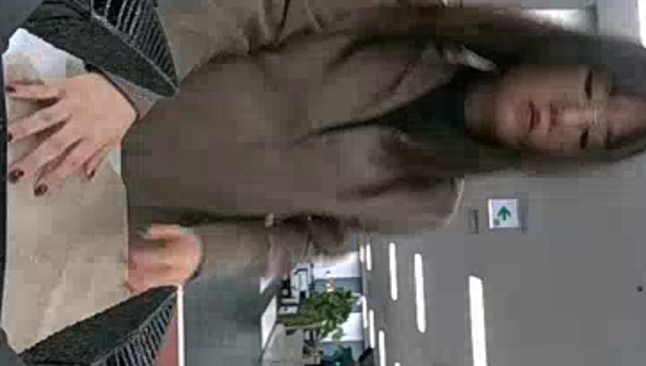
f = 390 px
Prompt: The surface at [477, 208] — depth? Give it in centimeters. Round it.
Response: The depth is 391 centimeters.

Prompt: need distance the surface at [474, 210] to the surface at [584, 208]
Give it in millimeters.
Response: About 1724 millimeters.

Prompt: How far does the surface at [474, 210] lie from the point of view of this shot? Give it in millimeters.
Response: Roughly 4015 millimeters from the viewpoint.

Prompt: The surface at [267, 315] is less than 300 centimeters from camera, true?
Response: No.

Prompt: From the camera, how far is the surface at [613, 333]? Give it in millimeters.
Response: About 2080 millimeters from the camera.

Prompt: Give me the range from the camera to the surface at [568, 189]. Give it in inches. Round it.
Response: Approximately 96 inches.

